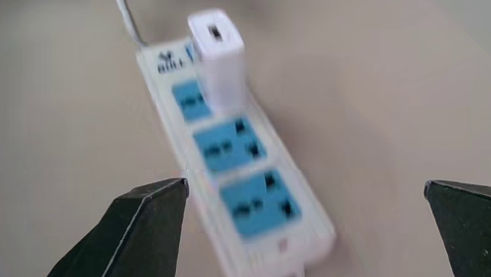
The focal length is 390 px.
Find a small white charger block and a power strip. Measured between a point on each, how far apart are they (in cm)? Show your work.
Small white charger block: at (218, 43), depth ≈ 20.8 cm
Power strip: at (268, 227), depth ≈ 19.7 cm
Difference across the image ≈ 9.9 cm
Depth difference = 20.8 - 19.7 = 1.1 cm
Straight-line distance = √(difference across the image² + depth difference²) = √(9.9² + 1.1²) = 10.0 cm
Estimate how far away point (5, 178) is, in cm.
24.2
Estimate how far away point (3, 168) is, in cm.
24.5
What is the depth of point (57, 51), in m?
0.310
